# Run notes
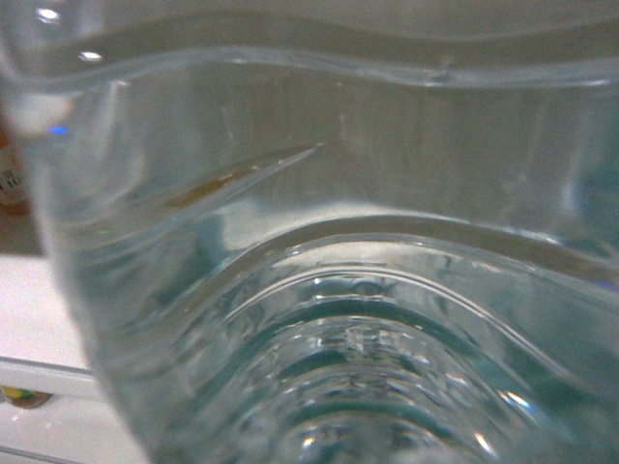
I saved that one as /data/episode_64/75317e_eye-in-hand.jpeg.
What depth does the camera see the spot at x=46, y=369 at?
37.8 cm
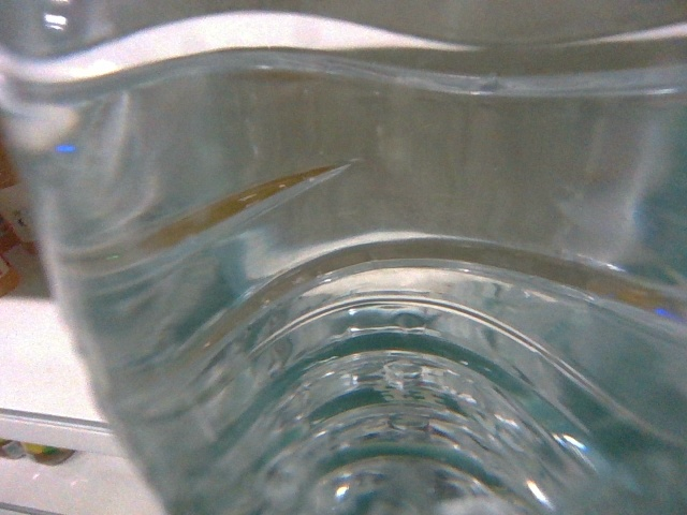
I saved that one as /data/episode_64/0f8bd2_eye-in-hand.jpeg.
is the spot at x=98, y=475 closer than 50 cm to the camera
no
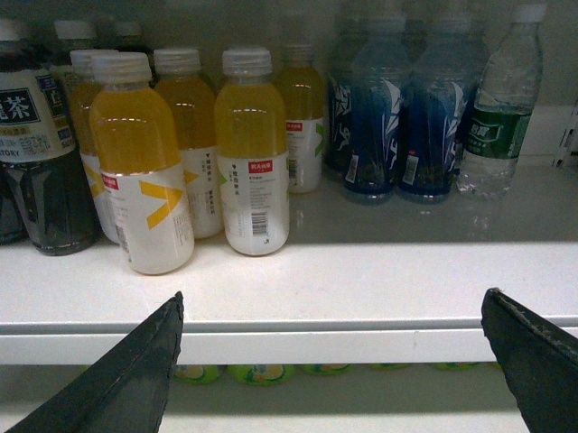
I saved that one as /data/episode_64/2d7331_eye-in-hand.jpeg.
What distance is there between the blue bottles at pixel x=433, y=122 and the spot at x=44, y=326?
43.7 cm
